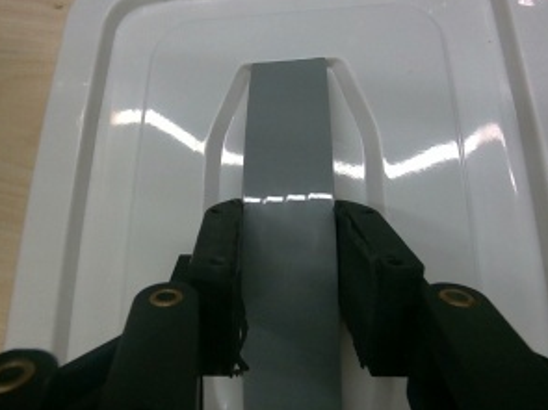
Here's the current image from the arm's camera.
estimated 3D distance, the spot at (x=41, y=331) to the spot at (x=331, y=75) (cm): 13
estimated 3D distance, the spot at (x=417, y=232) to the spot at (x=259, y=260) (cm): 5
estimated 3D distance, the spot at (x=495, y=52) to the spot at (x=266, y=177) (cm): 10
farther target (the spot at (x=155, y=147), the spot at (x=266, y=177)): spot at (x=155, y=147)
